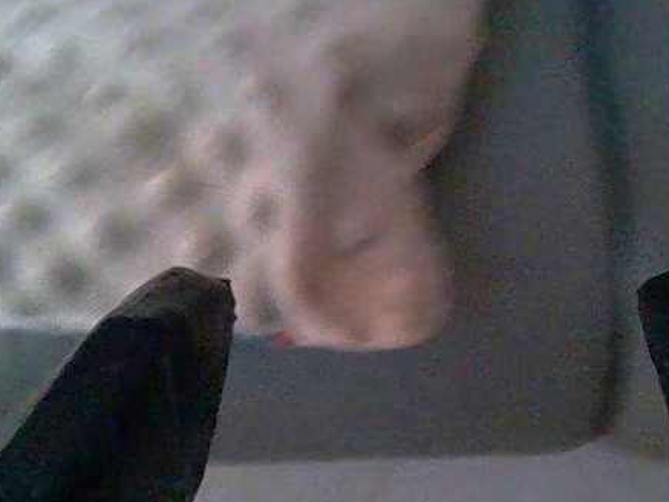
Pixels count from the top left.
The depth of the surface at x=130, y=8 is 0.17 m.
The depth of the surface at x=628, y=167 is 0.18 m.
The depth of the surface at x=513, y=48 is 0.21 m.
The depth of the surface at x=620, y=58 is 0.21 m.
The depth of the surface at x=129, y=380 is 0.07 m.
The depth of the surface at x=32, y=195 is 0.15 m.
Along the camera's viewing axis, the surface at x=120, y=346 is 0.07 m out.
